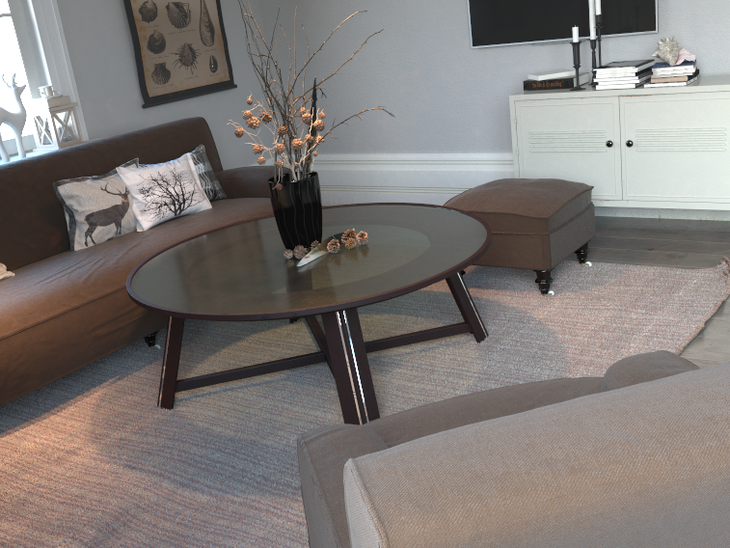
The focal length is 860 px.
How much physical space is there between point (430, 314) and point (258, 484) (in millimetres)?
1382

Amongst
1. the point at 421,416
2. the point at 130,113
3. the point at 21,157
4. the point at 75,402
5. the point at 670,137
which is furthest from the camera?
the point at 130,113

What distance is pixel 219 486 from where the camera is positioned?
247 centimetres

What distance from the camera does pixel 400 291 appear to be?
2.52 metres

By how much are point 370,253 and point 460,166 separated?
2.45 m

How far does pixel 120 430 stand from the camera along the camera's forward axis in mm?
2960

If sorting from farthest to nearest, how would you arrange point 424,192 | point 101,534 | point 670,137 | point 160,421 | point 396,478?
point 424,192 → point 670,137 → point 160,421 → point 101,534 → point 396,478

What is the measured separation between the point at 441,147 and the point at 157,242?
2221 mm

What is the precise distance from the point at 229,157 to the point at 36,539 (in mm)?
3648

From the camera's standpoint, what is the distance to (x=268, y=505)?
93.0 inches

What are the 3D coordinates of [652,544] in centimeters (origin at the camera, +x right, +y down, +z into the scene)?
(34, 32, 101)

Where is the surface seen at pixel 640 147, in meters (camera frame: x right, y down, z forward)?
(1.31, -0.60, 4.08)

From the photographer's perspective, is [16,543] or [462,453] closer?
[462,453]

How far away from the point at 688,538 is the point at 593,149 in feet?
11.2

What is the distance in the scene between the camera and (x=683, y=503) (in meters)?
0.97

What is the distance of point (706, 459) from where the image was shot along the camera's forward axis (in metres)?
0.97

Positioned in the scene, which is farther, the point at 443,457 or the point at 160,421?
the point at 160,421

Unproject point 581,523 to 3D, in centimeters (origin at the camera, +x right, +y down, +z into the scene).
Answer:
(24, 28, 94)

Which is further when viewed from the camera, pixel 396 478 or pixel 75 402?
pixel 75 402

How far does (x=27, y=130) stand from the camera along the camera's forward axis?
4.50 metres

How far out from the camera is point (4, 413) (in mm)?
3215

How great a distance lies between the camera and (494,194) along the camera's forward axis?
12.3 feet

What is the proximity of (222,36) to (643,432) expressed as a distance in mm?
4937
